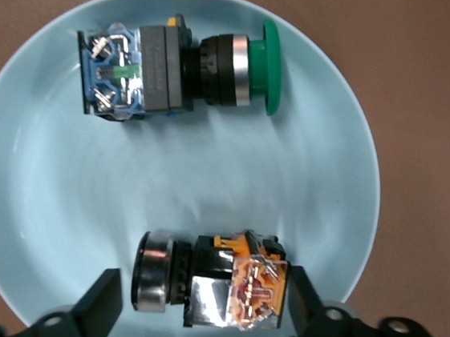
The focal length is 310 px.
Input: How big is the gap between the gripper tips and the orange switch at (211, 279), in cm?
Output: 3.2 cm
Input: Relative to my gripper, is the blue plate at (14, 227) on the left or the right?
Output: left
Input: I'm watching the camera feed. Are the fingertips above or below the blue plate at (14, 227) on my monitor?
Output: below
